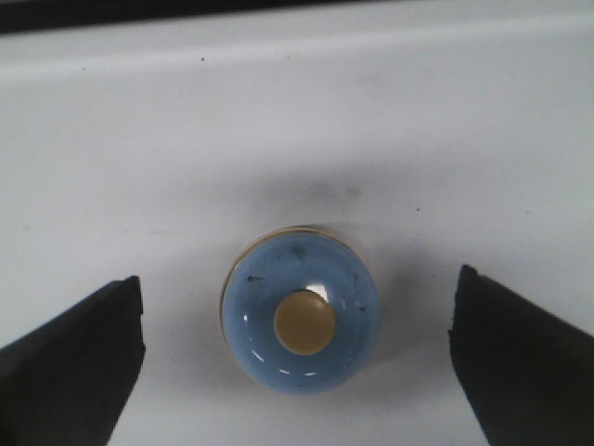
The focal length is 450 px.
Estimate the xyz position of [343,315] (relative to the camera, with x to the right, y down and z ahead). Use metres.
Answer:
(0.016, 0.039, 0.157)

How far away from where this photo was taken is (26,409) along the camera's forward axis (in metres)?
0.064

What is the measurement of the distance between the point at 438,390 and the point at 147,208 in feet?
0.467

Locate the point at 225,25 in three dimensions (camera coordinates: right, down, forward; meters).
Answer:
(-0.031, -0.077, 0.201)

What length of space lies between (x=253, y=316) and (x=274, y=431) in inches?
2.37

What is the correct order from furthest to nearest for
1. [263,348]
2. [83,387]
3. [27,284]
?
[27,284], [263,348], [83,387]

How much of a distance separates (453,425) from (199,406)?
104mm

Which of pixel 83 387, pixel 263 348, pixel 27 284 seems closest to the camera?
pixel 83 387

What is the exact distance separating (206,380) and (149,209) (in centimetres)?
7.4

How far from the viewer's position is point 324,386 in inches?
6.27

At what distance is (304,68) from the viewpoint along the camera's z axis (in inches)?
7.88

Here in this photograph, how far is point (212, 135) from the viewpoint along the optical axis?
0.196 m

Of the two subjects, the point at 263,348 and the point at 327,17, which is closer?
the point at 263,348

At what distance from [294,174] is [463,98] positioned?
0.082m

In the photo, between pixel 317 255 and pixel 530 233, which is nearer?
pixel 317 255

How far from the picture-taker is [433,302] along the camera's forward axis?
19.2cm

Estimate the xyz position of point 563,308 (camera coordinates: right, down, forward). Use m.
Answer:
(0.112, 0.044, 0.193)

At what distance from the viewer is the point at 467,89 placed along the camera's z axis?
0.202m

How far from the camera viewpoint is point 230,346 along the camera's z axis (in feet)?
0.525

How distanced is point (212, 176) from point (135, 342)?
10.6 cm

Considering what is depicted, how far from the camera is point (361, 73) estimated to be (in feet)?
0.658

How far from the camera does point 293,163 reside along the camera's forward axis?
0.642ft

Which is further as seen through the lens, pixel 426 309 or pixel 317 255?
pixel 426 309
